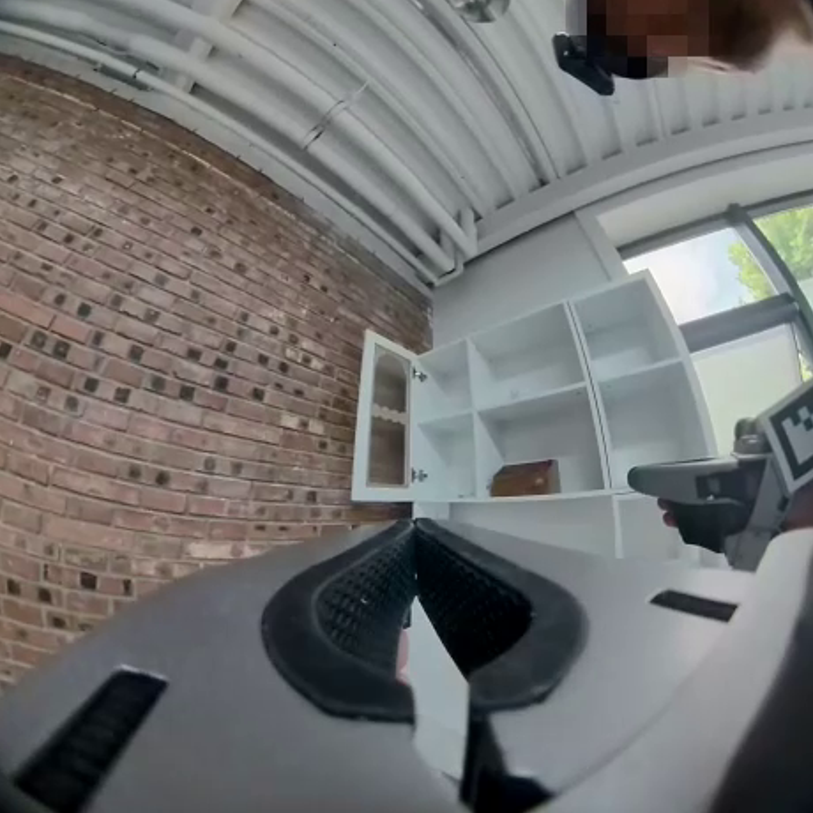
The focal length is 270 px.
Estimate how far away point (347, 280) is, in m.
1.180
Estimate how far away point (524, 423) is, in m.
1.056
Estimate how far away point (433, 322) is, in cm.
172.9
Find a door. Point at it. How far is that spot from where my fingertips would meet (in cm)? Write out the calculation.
Where the fingertips would meet: pixel (432, 517), depth ≈ 11.0 cm
Door: pixel (386, 419), depth ≈ 99.7 cm
Ahead = object depth - fingertip depth = 99.7 - 11.0 = 88.7 cm
Right of the fingertips ≈ -11.2 cm
Down from the fingertips ≈ 4.2 cm
Straight-line distance = sqrt(ahead^2 + right^2 + down^2) = sqrt(88.7^2 + (-11.2)^2 + 4.2^2) = 89.5 cm
